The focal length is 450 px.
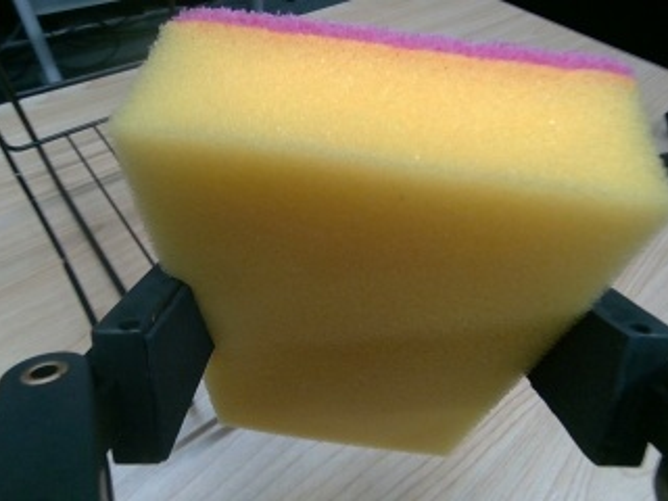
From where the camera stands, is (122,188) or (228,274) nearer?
(228,274)

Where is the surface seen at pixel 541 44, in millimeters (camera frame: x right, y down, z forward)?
(218, -217, 482)

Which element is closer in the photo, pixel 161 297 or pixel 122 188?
pixel 161 297

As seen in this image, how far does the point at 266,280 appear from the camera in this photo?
63 mm

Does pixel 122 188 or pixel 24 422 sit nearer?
pixel 24 422

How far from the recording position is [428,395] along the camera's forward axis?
0.084m

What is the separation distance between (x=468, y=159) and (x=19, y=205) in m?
0.321

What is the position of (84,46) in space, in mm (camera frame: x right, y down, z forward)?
(-931, -760, 1634)

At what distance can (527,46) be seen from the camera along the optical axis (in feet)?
1.567

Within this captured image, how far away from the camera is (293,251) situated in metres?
0.057

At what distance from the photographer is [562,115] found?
0.050m

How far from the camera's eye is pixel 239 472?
7.67 inches

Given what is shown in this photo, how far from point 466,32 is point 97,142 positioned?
0.390m

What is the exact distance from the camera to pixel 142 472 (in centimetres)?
19.1

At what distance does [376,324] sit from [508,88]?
36mm

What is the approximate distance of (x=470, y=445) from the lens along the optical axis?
211 mm

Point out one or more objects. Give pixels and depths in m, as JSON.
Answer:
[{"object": "yellow sponge", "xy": [387, 228], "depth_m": 0.052}]
